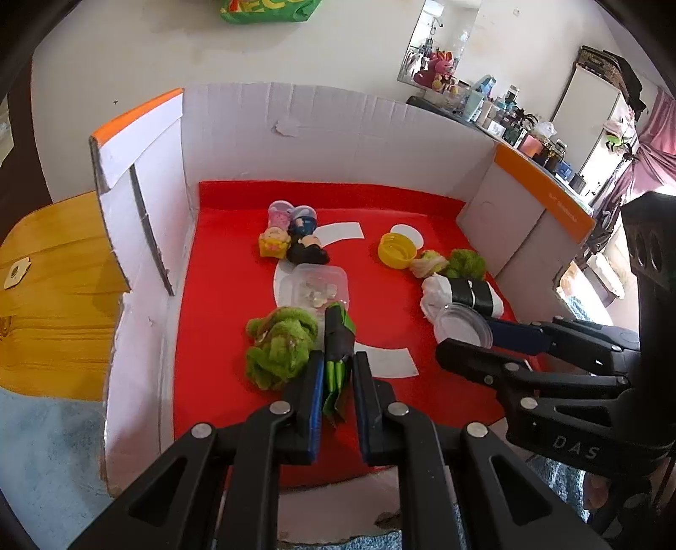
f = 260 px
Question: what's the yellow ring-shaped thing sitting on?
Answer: It's on the red surface inside the box.

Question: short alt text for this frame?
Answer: Gripper over a cardboard box of small items

Question: Please report the distance between the lens and the red box floor at 219,321. Tell me briefly.
Answer: Somewhere near 0.136 metres.

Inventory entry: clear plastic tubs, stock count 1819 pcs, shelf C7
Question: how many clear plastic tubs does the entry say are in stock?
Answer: The entry lists 1819 pcs.

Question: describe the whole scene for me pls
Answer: Black gripper jaws reach into an open-fronted cardboard enclosure with white walls and a red base, where small toys, plastic containers and crumpled green items are scattered. Behind it is a pale room with a mirror, a cluttered counter and a pink curtain on the right.

Question: How far would I have to move to get from the spot at pixel 353,446 to the red box floor at 219,321 in a straight line? Answer in a sentence.
Answer: It comes to 0.098 metres.

